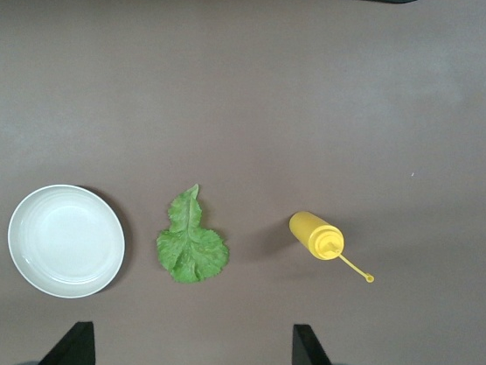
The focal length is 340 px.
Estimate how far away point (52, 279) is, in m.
0.59
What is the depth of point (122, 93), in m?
0.55
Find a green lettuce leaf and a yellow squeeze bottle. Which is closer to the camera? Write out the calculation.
Green lettuce leaf: pixel (192, 250), depth ≈ 58.0 cm
Yellow squeeze bottle: pixel (322, 238), depth ≈ 43.9 cm
Depths: 43.9 < 58.0
Closer to the camera: yellow squeeze bottle
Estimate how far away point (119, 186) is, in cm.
57.8
